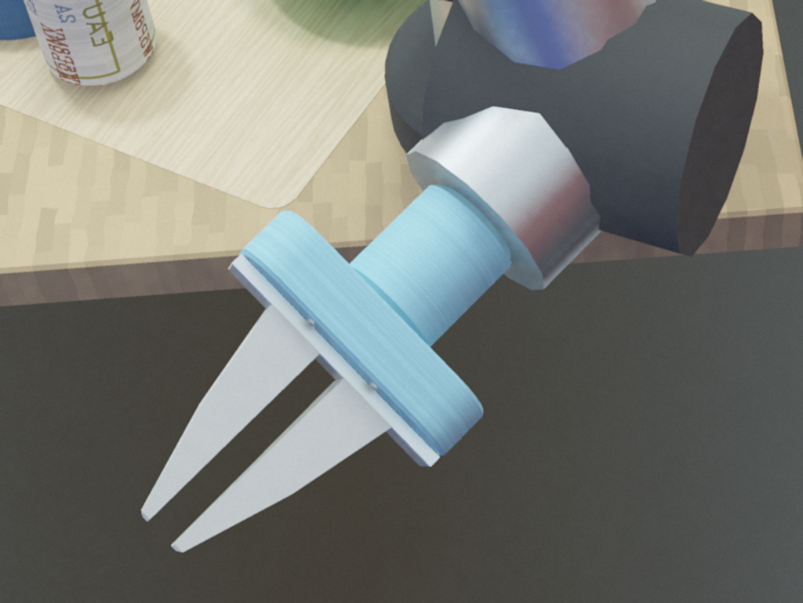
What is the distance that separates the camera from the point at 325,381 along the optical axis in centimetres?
170.4

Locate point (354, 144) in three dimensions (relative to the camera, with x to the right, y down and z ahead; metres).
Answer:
(-0.024, -0.079, 0.950)

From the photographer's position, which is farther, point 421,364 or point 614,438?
point 614,438

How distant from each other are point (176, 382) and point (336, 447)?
101.9 centimetres

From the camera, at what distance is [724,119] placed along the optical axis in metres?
0.736

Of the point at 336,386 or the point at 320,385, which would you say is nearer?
the point at 336,386

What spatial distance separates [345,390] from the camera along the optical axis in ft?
2.357

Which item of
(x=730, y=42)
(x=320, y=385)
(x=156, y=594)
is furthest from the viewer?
(x=320, y=385)

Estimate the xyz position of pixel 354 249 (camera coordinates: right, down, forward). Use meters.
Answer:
(-0.023, -0.025, 0.913)

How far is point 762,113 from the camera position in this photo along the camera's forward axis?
3.064ft

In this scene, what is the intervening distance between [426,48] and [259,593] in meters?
0.750

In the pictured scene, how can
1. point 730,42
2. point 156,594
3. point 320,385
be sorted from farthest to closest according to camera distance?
point 320,385 > point 156,594 > point 730,42

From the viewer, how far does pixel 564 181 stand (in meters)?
0.718

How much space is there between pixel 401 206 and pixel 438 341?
802 mm

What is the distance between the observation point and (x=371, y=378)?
711 millimetres

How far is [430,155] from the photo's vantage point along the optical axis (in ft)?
2.382

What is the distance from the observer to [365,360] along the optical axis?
709 mm

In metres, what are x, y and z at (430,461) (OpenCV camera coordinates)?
(0.011, 0.062, 0.726)

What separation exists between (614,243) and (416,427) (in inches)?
9.10

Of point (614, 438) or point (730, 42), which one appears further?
point (614, 438)

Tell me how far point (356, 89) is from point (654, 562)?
0.704 m

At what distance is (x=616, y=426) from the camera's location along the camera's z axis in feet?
5.380

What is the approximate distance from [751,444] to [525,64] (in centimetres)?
95.5
